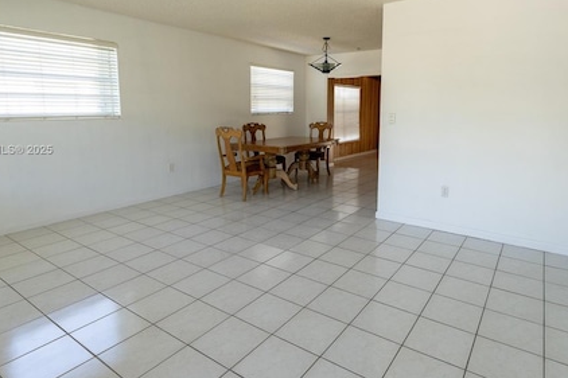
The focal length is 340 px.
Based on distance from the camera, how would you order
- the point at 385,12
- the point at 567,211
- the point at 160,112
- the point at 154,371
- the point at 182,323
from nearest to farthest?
the point at 154,371, the point at 182,323, the point at 567,211, the point at 385,12, the point at 160,112

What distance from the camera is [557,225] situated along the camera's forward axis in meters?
2.85

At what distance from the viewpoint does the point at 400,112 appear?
138 inches

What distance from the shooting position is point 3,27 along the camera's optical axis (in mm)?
3322

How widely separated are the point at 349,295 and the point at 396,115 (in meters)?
2.04

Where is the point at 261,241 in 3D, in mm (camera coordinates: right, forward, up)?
(-191, 3387, -480)

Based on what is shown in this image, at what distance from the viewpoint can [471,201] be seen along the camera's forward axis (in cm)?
325

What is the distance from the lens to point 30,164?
12.2 feet

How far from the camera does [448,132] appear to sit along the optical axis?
3.24m

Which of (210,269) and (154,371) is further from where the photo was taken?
(210,269)

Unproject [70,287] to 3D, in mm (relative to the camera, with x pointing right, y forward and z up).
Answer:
(-1494, 2659, -672)

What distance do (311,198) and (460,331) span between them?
9.97 ft

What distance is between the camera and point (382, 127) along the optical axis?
145 inches

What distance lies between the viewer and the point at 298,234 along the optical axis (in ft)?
11.6

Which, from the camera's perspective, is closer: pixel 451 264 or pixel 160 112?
pixel 451 264

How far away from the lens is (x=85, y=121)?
13.4ft

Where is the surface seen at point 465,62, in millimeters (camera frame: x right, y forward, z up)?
(1730, 2995, 1207)

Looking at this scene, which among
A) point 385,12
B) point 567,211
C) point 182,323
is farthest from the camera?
point 385,12

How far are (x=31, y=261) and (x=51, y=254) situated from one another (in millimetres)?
146

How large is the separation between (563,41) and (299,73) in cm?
503

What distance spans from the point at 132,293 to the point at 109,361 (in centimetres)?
64

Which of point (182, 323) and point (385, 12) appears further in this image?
point (385, 12)

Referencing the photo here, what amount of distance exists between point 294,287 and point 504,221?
2111 mm
